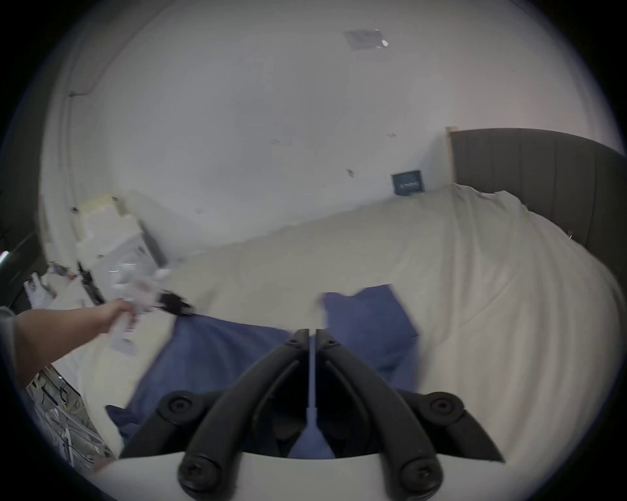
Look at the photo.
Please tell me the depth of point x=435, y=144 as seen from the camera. 79.1 cm
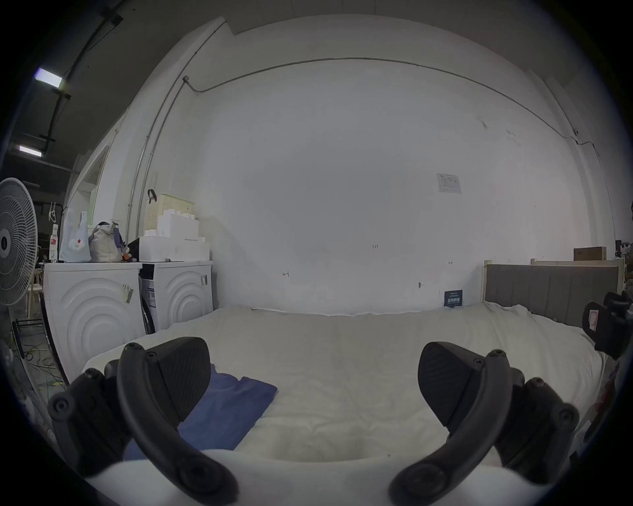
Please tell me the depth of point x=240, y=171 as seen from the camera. 145.0 cm
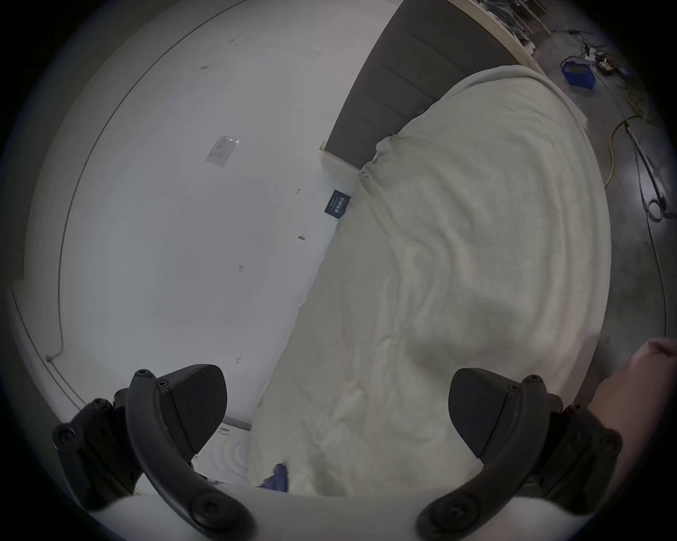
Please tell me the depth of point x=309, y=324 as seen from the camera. 85.7 cm
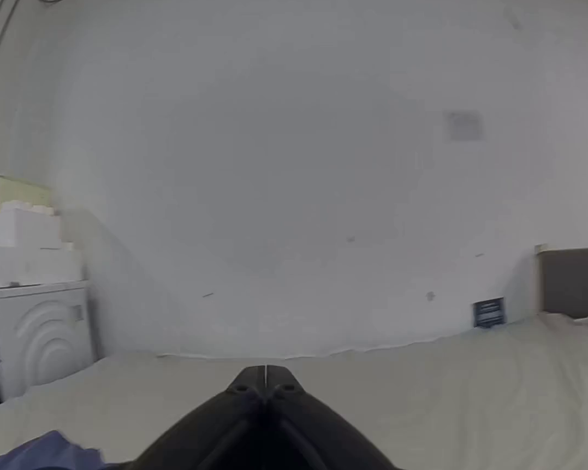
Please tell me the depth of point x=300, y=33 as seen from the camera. 142.8 cm
